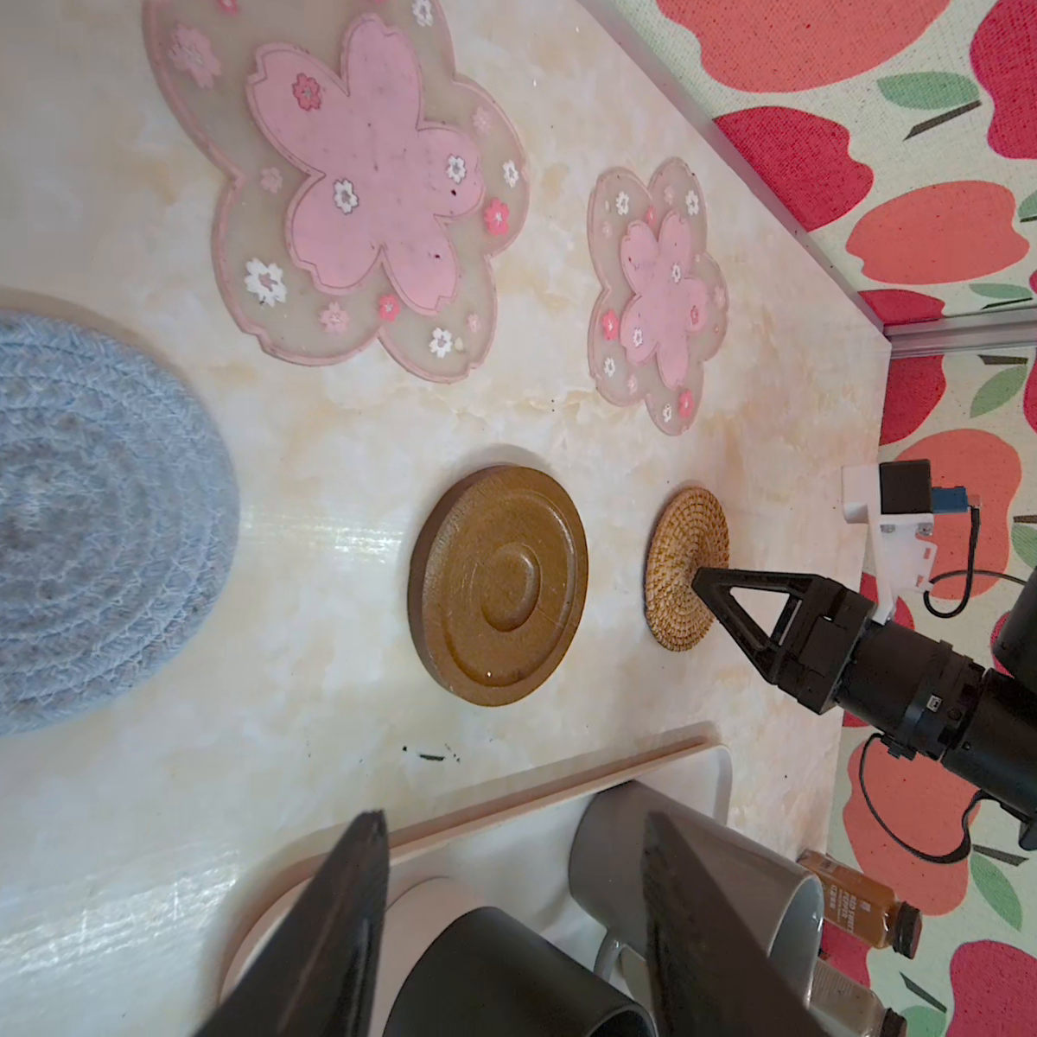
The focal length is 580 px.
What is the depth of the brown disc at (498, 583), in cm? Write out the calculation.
Real span ≈ 10.7 cm
Edges: (491, 705), (505, 466)
Span in the image = √((505 - 491)² + (705 - 466)²) = 239 px
Depth = focal length × real span / span in the image = 580 × 10.7 / 239 = 26.0 cm
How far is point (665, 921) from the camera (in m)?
0.078
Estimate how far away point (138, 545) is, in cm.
17.8
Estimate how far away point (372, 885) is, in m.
0.084
